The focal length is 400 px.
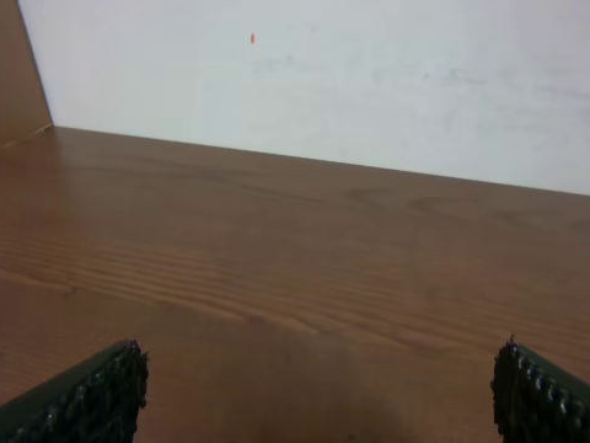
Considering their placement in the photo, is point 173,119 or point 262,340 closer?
point 262,340

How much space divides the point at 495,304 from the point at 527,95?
318 mm

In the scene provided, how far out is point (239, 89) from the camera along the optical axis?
59.5cm

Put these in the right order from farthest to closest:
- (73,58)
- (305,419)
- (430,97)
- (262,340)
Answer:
(73,58)
(430,97)
(262,340)
(305,419)

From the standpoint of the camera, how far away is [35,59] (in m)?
0.642

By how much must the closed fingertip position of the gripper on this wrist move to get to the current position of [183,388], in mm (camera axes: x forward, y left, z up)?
(181, 81, -79)

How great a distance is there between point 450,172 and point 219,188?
0.339 m

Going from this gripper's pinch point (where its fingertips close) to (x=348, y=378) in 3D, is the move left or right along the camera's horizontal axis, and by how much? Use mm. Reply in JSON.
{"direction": "right", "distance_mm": 33}

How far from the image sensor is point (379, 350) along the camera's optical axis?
0.307 meters

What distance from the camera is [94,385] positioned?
3.07 inches

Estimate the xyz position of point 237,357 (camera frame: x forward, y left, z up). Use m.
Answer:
(0.300, 0.042, -0.101)

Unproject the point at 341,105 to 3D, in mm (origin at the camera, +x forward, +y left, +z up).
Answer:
(575, -67, 168)

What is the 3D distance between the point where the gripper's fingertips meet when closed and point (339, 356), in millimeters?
220

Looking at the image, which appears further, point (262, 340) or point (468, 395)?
point (262, 340)

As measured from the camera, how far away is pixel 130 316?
33.1cm

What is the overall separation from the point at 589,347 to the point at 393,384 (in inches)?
6.98

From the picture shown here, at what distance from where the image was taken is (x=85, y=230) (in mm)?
434

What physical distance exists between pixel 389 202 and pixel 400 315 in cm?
20.6

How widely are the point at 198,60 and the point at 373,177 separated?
304 mm

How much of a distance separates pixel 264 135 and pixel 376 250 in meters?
0.290

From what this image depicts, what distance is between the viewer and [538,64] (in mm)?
490

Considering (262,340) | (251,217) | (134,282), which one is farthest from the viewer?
(251,217)

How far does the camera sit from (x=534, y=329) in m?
0.329

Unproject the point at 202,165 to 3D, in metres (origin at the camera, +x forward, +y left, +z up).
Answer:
(0.587, 0.133, 0.080)

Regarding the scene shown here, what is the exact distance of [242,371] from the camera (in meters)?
0.289

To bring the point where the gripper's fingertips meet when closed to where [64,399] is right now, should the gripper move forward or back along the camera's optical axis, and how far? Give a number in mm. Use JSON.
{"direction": "back", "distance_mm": 25}

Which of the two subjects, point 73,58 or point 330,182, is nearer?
point 330,182
